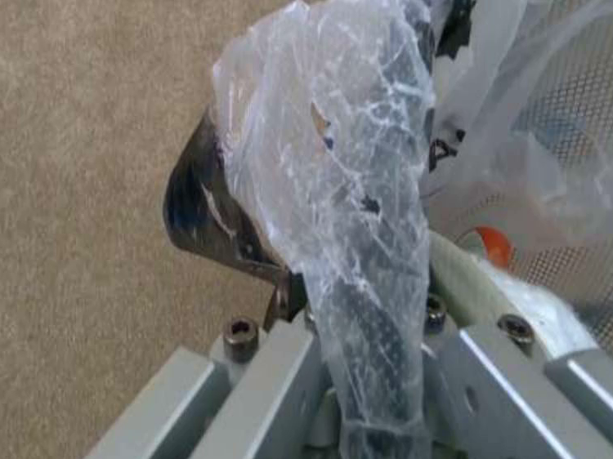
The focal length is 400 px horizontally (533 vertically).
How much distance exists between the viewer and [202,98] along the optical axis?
0.50 meters

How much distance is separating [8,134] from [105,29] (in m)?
0.15

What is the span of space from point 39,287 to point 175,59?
254 millimetres

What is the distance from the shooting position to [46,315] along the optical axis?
1.288ft

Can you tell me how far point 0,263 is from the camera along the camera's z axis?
0.40m

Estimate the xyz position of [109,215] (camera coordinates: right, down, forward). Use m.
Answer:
(-0.213, -0.012, 0.435)

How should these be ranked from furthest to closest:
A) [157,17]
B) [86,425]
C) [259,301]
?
[157,17] > [259,301] > [86,425]

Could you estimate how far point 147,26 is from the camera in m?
0.52

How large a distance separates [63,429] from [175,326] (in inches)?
4.57

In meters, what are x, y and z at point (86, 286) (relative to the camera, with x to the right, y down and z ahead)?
(-0.223, 0.043, 0.409)

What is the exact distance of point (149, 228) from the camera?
440 millimetres

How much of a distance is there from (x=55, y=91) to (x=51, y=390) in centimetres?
25.5

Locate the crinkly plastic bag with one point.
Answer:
(336,164)

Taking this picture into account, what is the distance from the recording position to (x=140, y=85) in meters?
0.49

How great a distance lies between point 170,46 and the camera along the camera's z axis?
515mm

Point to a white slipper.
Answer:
[484,287]

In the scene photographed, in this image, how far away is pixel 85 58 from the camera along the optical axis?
19.03 inches

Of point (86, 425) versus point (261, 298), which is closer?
point (86, 425)

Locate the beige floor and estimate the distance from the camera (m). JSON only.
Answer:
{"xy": [41, 164], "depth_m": 0.435}

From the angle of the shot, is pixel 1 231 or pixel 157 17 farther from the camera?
pixel 157 17
